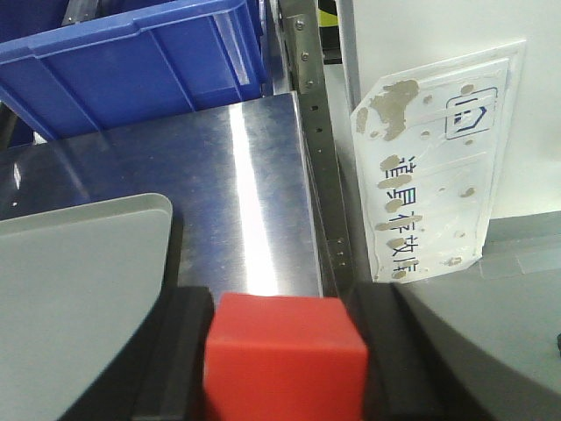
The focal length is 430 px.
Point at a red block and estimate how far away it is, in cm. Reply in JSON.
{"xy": [281, 338], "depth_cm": 8.9}
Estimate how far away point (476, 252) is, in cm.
116.4
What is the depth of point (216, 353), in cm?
8.6
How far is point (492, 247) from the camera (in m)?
1.229
